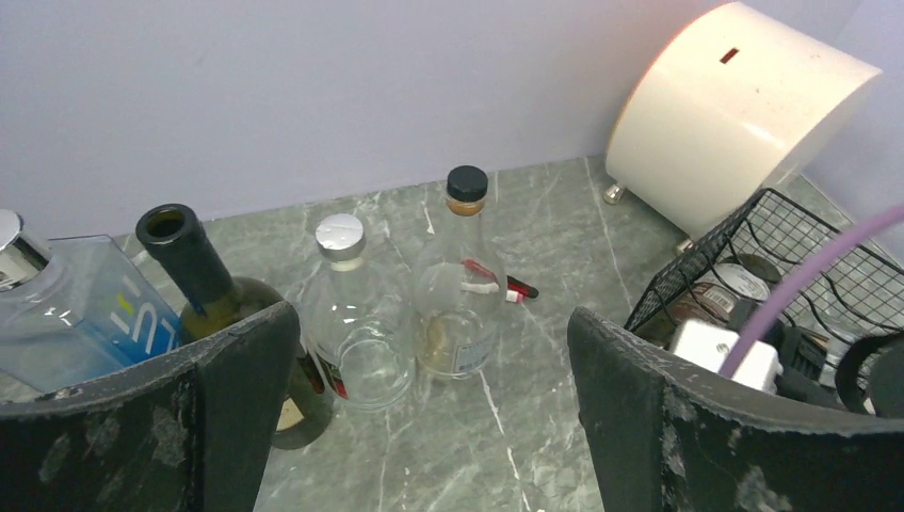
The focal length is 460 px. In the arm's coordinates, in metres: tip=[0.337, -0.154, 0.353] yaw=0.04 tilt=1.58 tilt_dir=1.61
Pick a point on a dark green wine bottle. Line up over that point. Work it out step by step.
Dark green wine bottle: pixel (227, 298)
Going straight down, the gripper lands: below the picture
Error right in the picture ≈ -0.127 m
Error up in the picture ≈ 0.080 m
Picture right, in the arm's axes = (cos(yaw), sin(yaw)) = (cos(0.04), sin(0.04)) = (0.999, 0.040)
Picture up, in the arm's axes = (-sin(yaw), cos(yaw)) = (-0.040, 0.999)
Move = error right × picture right + error up × picture up = -0.127 × (0.999, 0.040) + 0.080 × (-0.040, 0.999) = (-0.130, 0.075) m
New position = tip + move = (0.337, -0.154) + (-0.130, 0.075) = (0.207, -0.079) m
Length of the move = √((-0.130)² + 0.075²) = 0.150 m
Lined up before the move (within 0.02 m)? 0.150 ≥ 0.02, so no
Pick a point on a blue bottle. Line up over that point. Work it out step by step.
Blue bottle: pixel (89, 322)
Going straight down, the gripper lands: below the picture
Error right in the picture ≈ -0.174 m
Error up in the picture ≈ 0.039 m
Picture right, in the arm's axes = (cos(yaw), sin(yaw)) = (cos(0.04), sin(0.04)) = (0.999, 0.040)
Picture up, in the arm's axes = (-sin(yaw), cos(yaw)) = (-0.040, 0.999)
Move = error right × picture right + error up × picture up = -0.174 × (0.999, 0.040) + 0.039 × (-0.040, 0.999) = (-0.175, 0.032) m
New position = tip + move = (0.337, -0.154) + (-0.175, 0.032) = (0.162, -0.122) m
Length of the move = √((-0.175)² + 0.032²) = 0.178 m
Lined up before the move (within 0.02 m)? 0.178 ≥ 0.02, so no
